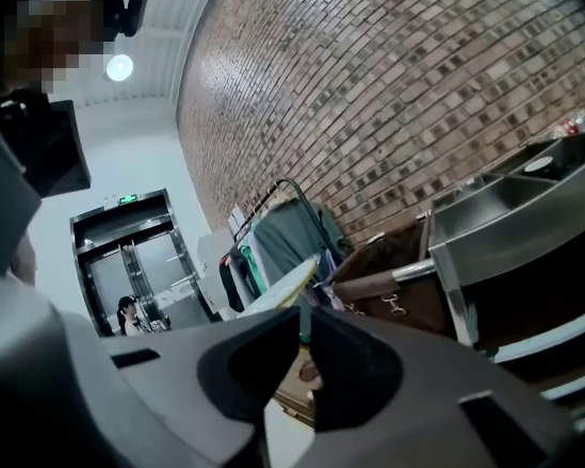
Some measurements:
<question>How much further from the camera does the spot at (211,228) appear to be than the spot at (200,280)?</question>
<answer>3.5 ft</answer>
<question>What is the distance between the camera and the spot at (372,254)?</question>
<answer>2.1 ft</answer>
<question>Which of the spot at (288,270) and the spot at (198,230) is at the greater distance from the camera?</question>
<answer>The spot at (198,230)</answer>
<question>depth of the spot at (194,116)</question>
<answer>6.7 ft</answer>
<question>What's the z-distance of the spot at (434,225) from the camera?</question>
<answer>0.9 ft</answer>
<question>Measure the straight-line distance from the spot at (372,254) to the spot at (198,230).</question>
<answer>9.9 ft</answer>
